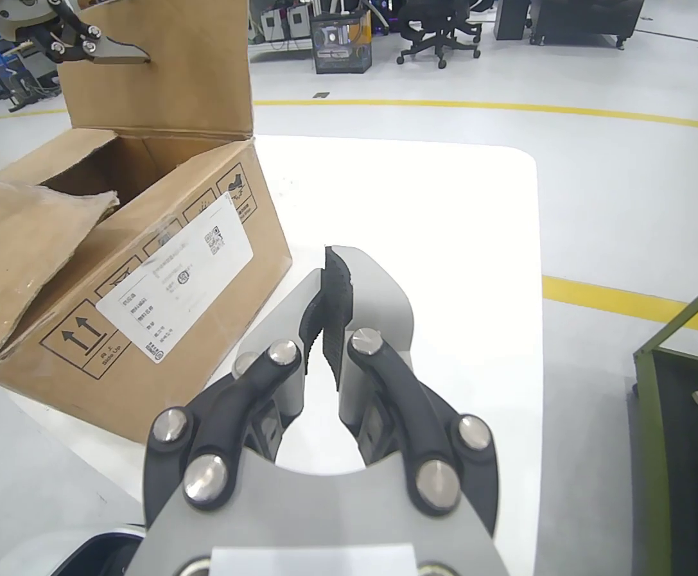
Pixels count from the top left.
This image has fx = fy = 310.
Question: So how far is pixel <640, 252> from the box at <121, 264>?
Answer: 1559 millimetres.

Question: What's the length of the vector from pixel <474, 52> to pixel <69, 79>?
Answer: 3185 millimetres.

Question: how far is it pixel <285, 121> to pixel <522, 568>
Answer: 2427 millimetres.

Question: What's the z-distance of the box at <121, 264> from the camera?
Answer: 180 millimetres.

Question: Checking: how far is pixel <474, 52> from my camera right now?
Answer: 2533 millimetres.

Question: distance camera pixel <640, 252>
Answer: 1136 millimetres.

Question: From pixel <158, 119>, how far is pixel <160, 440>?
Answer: 335 millimetres.

